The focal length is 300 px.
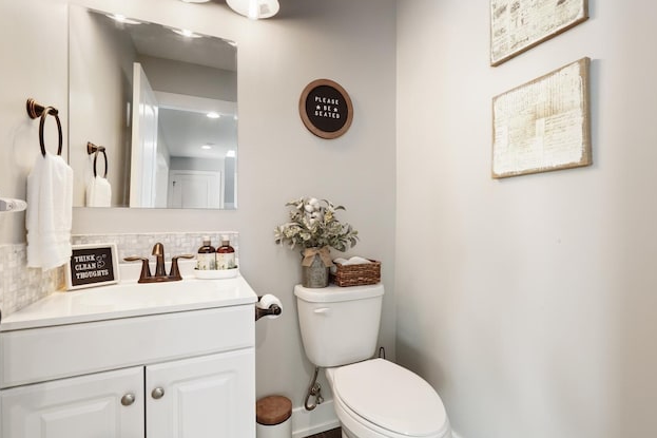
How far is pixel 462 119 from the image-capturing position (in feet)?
4.51

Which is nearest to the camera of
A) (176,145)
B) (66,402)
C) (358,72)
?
(66,402)

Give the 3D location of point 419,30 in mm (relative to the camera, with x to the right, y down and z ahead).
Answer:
(489, -1020, 1645)

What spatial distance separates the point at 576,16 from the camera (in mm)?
941

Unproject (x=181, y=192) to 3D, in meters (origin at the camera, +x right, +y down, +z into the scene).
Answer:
(-0.67, -0.12, 1.38)

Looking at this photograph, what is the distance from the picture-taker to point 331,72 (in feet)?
5.50

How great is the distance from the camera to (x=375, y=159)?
179 centimetres

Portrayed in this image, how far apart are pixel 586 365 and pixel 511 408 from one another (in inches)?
14.1

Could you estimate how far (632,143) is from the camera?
0.84 metres

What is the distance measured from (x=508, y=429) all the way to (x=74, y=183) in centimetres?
192

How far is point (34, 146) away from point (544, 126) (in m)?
1.66

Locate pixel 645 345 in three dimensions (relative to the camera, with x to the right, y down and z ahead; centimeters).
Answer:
(84, 34, 82)

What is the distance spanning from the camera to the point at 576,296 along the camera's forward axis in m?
0.97

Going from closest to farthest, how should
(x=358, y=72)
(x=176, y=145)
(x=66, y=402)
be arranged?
(x=66, y=402)
(x=176, y=145)
(x=358, y=72)

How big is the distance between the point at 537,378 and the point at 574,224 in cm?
55

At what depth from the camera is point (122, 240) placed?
49.7 inches

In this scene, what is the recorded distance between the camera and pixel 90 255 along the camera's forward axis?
117 centimetres

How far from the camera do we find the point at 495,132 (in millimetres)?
1212

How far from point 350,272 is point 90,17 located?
5.14ft

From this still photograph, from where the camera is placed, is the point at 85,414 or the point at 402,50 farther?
the point at 402,50

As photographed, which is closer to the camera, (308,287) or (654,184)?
(654,184)

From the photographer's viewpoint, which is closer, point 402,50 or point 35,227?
point 35,227

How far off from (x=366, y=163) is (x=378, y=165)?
0.26 feet
